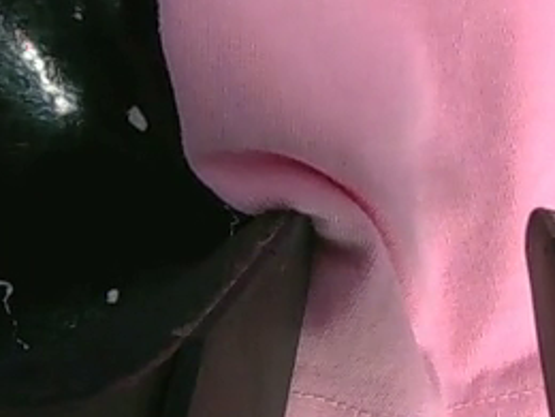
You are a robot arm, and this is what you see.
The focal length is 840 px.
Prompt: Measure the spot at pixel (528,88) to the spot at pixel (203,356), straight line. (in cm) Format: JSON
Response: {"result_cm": 9.0}

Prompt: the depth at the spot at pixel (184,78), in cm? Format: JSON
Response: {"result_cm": 13.1}

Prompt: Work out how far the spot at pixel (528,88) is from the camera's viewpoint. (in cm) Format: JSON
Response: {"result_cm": 15.2}

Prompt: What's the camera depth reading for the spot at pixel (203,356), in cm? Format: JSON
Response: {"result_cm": 9.1}

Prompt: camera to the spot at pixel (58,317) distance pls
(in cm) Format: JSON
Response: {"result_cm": 14.2}

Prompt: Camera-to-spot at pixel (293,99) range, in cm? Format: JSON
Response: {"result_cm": 13.6}

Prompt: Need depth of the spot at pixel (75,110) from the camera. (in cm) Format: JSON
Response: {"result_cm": 13.1}

